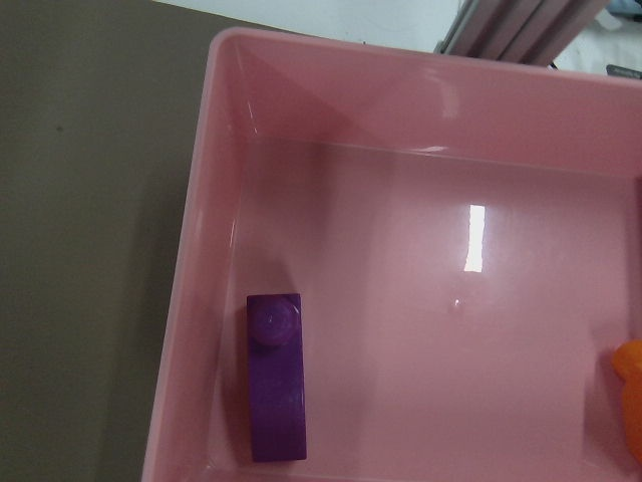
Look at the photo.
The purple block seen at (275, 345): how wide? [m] About 0.031 meters across.
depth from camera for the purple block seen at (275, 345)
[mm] Depth: 267 millimeters.
